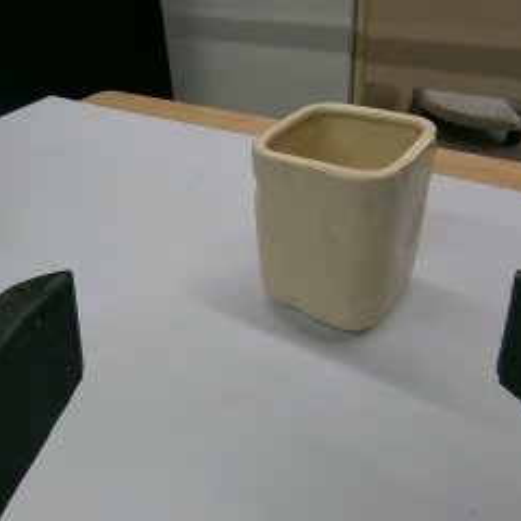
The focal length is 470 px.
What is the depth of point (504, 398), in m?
0.236
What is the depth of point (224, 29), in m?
1.598
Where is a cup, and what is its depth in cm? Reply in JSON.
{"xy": [341, 142], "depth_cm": 28.8}
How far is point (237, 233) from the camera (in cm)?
37.1
